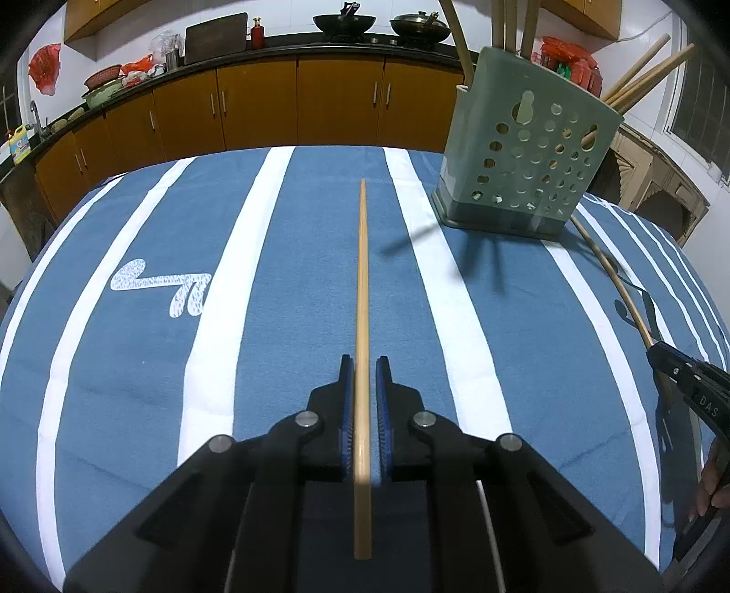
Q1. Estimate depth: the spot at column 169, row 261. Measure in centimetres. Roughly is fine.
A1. Close to 17 centimetres.

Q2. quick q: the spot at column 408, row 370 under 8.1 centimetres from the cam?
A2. no

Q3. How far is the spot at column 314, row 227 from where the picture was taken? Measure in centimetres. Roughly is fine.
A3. The camera is 20 centimetres from the spot at column 314, row 227.

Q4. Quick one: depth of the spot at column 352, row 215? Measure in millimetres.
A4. It's 210 millimetres away.

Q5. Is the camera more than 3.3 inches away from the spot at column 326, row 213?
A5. yes

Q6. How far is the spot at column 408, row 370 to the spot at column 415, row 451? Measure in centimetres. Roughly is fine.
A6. 7 centimetres or so.

